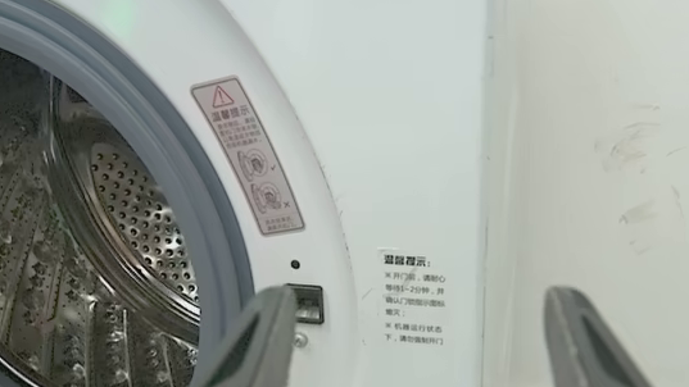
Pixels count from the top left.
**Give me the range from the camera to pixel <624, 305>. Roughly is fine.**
0.86 m.

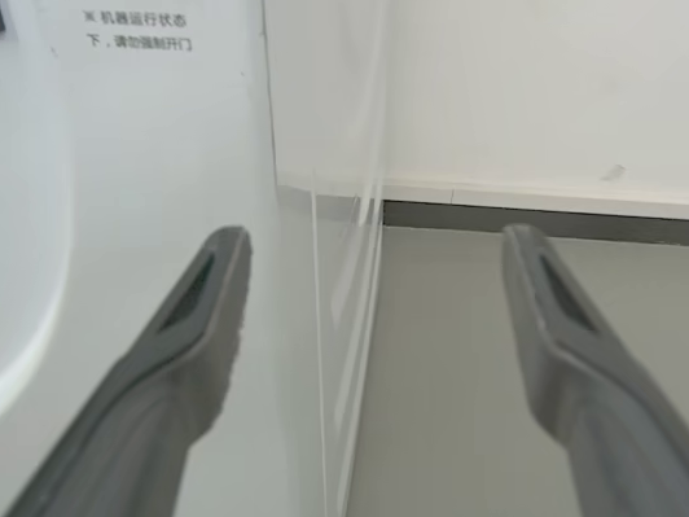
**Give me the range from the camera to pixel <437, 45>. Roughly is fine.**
0.76 m.

